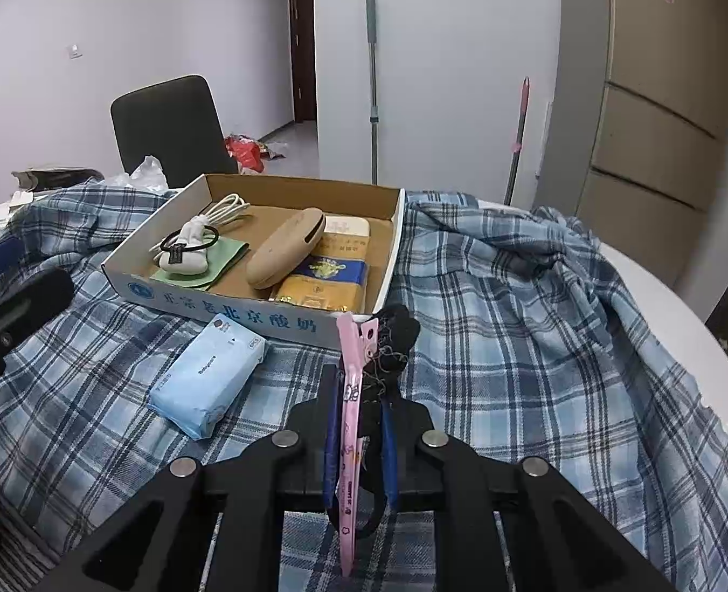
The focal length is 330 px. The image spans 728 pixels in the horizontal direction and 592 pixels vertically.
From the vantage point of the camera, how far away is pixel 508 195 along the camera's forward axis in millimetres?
969

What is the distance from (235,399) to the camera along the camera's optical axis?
0.189 metres

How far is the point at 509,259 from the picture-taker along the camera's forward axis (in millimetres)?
294

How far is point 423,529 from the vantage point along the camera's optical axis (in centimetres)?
13.1

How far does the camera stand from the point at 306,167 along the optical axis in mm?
2507

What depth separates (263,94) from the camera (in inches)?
112.30

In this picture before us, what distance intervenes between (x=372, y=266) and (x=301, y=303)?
92 millimetres

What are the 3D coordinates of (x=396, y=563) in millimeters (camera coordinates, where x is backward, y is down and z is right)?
(-119, 126, 17)

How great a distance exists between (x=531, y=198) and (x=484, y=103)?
45.4 centimetres

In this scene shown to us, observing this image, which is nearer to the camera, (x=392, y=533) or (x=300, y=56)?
(x=392, y=533)

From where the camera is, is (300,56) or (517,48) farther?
(300,56)

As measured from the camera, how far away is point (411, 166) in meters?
1.290

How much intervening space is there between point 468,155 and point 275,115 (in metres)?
2.864

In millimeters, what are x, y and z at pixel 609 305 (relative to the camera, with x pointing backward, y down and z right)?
(-195, 8, 181)

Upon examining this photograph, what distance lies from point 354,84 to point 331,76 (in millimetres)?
103

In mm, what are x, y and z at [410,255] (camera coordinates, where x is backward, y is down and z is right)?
(-303, -37, 43)

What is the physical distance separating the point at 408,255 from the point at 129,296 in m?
0.259

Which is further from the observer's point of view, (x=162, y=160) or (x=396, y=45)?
(x=396, y=45)

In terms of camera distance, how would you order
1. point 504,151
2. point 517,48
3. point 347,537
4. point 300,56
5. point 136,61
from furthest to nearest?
point 300,56 → point 136,61 → point 504,151 → point 517,48 → point 347,537

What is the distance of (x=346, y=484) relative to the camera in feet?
0.294

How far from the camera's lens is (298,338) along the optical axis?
0.218 metres

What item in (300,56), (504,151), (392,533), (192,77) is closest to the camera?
(392,533)
